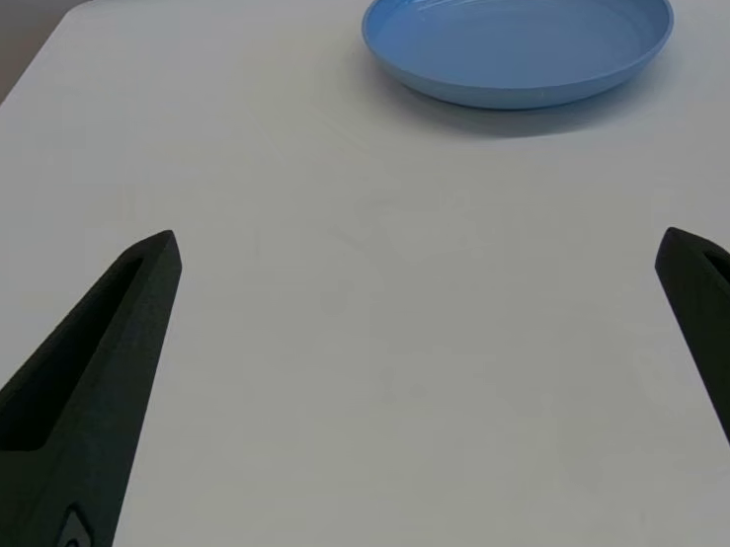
[request] Tell me the distance between the camera and the plate seen at <518, 28>. Measure in cm.
[reply] 45.0 cm.
[request] Tell me the distance between the camera and the spot at pixel <504, 123>. Measure in cm.
[reply] 37.9 cm.
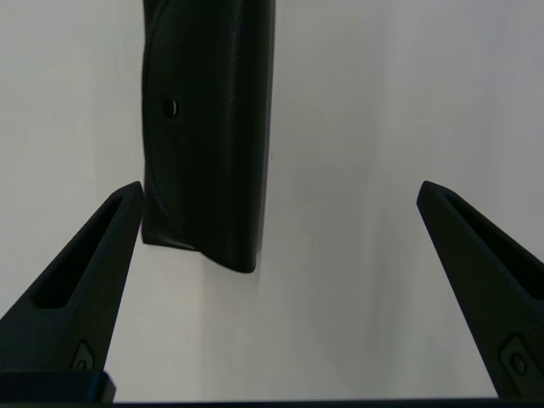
[request] Tell me the distance between the camera and the case seen at <208, 130>. Measure in cm.
[reply] 18.6 cm.
[request] Tell me the distance between the camera and the spot at pixel <371, 30>. Measure in cm.
[reply] 22.1 cm.
